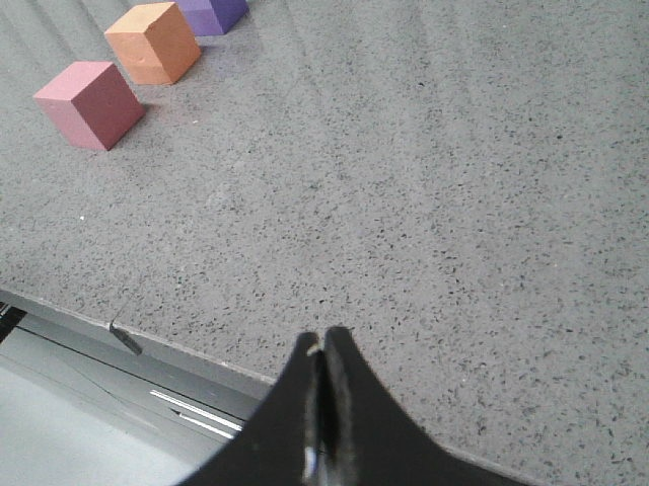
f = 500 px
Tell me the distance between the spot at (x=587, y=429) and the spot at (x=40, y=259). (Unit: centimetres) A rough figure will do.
39 cm
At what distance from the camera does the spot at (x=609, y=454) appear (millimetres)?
208 mm
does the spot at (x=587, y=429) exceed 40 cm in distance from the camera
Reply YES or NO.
NO
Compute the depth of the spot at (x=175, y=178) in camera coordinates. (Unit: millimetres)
423 mm
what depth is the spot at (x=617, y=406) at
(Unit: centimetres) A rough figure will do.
22 cm
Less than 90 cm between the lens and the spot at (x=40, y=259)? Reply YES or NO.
YES
